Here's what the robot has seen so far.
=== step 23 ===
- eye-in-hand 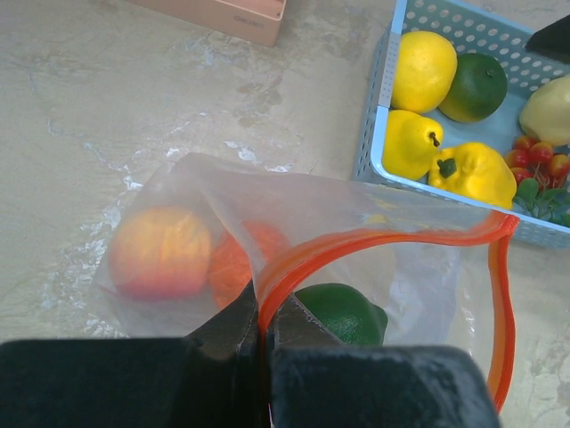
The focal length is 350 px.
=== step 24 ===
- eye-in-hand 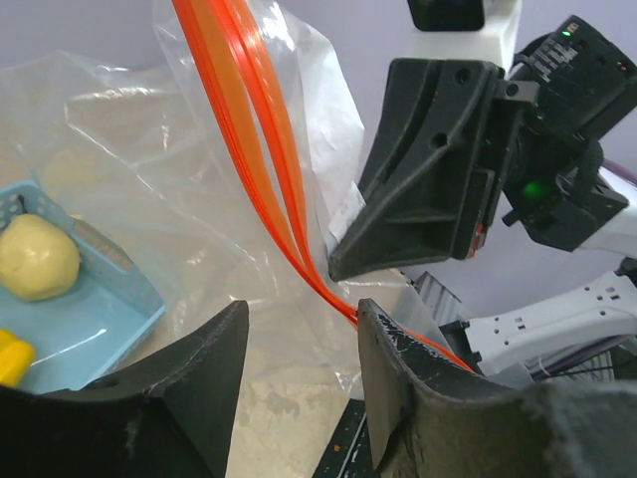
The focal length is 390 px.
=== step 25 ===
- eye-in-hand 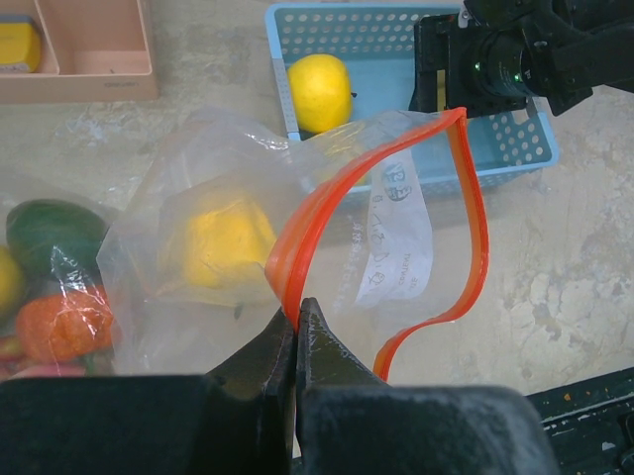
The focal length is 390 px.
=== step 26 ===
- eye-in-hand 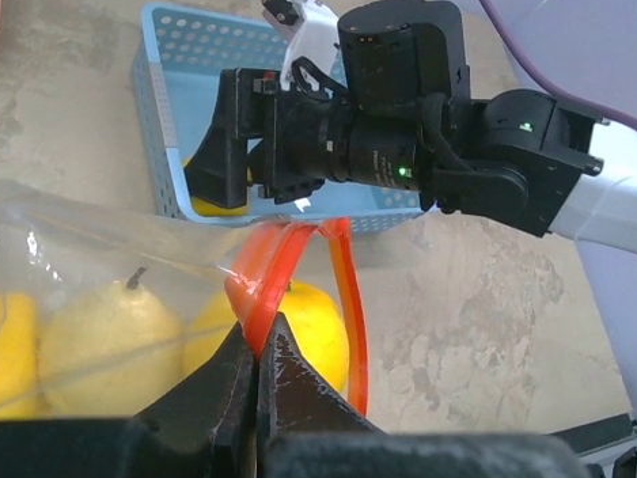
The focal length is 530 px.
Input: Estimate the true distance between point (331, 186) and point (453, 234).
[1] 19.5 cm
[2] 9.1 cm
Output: 1
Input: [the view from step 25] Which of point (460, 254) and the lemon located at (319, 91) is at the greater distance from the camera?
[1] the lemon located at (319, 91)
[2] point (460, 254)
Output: 2
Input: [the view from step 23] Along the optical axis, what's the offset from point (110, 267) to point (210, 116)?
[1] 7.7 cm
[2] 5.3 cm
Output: 2
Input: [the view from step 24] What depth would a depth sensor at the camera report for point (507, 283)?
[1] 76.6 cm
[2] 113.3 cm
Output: 1
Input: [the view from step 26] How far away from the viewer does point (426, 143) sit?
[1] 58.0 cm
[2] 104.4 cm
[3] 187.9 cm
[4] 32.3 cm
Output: 4
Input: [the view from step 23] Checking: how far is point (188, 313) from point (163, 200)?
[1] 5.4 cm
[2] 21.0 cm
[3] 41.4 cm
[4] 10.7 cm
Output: 4
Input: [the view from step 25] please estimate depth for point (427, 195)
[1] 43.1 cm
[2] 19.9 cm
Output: 1
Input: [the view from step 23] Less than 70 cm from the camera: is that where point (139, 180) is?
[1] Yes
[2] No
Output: 1
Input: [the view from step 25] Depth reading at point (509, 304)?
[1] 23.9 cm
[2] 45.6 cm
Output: 2
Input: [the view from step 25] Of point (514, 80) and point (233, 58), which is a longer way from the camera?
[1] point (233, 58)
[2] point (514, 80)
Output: 1
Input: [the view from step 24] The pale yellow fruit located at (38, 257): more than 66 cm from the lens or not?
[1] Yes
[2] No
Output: 2
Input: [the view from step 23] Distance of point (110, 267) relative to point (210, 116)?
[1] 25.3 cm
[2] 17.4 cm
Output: 2
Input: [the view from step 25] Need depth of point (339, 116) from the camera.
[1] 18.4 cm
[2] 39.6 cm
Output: 2
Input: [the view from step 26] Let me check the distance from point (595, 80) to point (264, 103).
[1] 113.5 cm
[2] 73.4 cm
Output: 2
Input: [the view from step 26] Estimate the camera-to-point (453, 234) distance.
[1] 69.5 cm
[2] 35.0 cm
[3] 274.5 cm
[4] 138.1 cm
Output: 1
